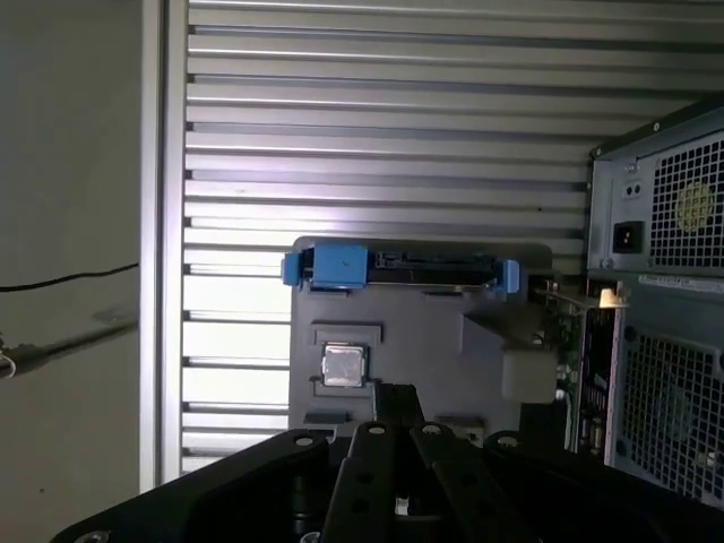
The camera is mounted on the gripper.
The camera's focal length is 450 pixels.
The point at (636, 122) — depth?
[A] 76.7 centimetres [B] 37.3 centimetres [C] 157.7 centimetres [D] 18.2 centimetres
Answer:
B
The thin green board at (557, 328) — depth?
[A] 58.3 centimetres [B] 32.4 centimetres
Answer:
B
The point at (130, 187) — depth?
[A] 63.4 centimetres [B] 116.8 centimetres [C] 215.1 centimetres [D] 34.4 centimetres
Answer:
B
The grey parts tray at (440, 339) — depth?
[A] 70.4 centimetres [B] 37.3 centimetres [C] 19.8 centimetres
Answer:
B
The point at (36, 40) — depth?
[A] 38.3 centimetres [B] 113.9 centimetres [C] 22.2 centimetres [D] 66.0 centimetres
Answer:
B
The point at (88, 122) — depth?
[A] 82.1 centimetres [B] 115.4 centimetres [C] 58.4 centimetres
Answer:
B
